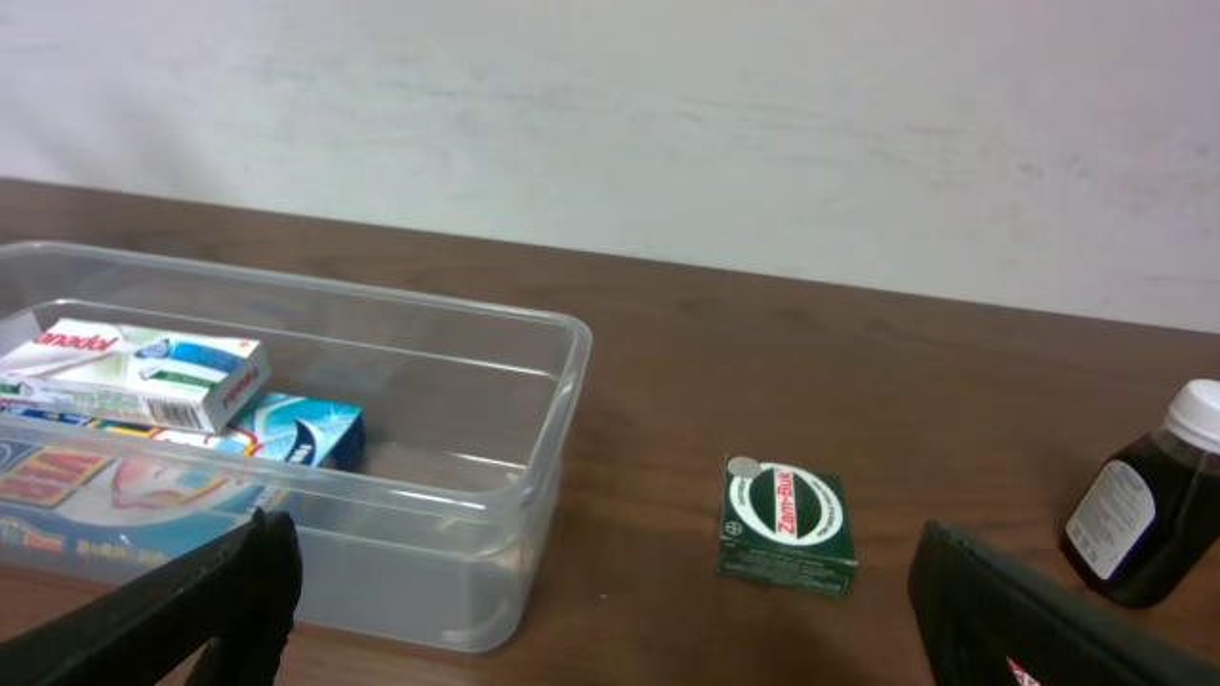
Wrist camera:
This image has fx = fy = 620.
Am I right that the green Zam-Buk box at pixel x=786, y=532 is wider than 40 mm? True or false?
True
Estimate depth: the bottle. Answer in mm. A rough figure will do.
283 mm
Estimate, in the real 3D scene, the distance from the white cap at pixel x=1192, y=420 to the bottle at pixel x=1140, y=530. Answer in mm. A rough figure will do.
56 mm
